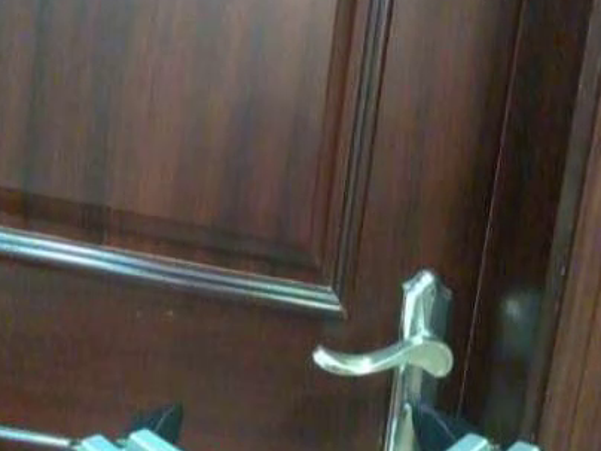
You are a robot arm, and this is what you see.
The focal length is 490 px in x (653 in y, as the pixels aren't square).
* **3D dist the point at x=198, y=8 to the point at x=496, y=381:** 13 inches
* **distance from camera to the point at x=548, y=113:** 15 inches
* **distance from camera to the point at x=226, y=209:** 17 inches
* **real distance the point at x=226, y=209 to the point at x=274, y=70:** 4 inches
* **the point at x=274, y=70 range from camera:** 17 inches
